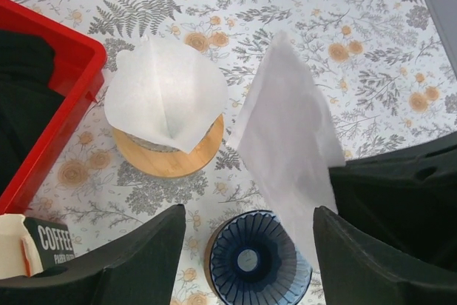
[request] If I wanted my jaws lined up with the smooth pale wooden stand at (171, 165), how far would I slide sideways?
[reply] Left: 3.4 inches
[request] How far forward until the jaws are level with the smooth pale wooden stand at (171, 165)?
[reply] 5.6 inches
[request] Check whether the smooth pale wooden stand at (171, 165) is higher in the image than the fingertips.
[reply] Yes
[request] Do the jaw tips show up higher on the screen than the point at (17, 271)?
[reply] Yes
